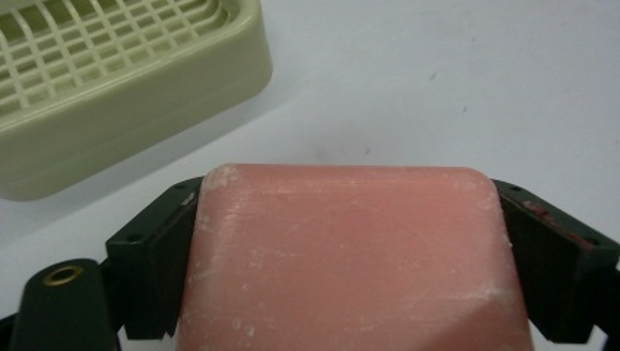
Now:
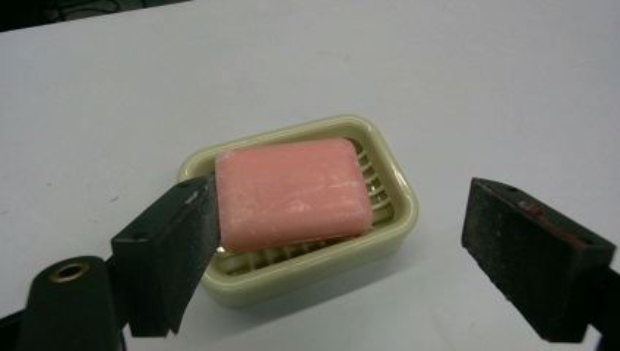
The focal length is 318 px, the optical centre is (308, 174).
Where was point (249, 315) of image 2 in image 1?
[56, 204]
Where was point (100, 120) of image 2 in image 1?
out of view
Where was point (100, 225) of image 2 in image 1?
out of view
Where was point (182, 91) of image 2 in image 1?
out of view
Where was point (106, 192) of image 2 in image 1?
out of view
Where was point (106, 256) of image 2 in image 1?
out of view
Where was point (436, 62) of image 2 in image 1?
out of view
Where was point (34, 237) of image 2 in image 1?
out of view
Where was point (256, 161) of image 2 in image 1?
out of view
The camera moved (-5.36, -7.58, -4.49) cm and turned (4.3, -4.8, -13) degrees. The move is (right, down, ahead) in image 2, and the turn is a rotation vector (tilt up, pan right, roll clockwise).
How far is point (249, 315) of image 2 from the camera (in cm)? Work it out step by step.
Match in image 1: (56, 204)
Lens distortion: small
Without the rotation = (56, 204) rotated by (-4.3, 4.8, 13) degrees = (93, 174)
Disparity in x = 93 - 249 = -156 px
Pixels from centre = 93 - 308 = -215 px
Depth = (focal length * move right - pixels from centre * move ahead) / disparity = (318 * (-5.36) - (-215) * (-4.49)) / (-156) = (-1704.48 - 965.35) / (-156) = -2669.83 / (-156) = 17.1 cm
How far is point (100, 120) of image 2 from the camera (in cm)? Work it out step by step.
Match in image 1: out of view, so can't triangulate
Estimated depth ~ 22.5 cm
